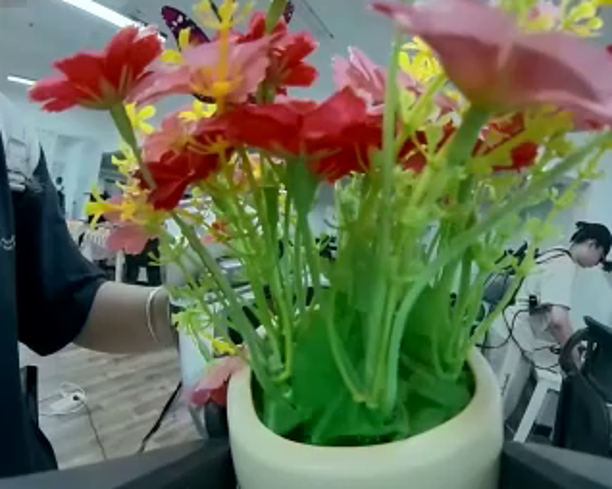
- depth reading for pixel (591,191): 168.8 cm.
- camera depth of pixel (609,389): 37.8 cm.
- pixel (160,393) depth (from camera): 177.7 cm.
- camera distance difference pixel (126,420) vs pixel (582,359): 90.5 cm.
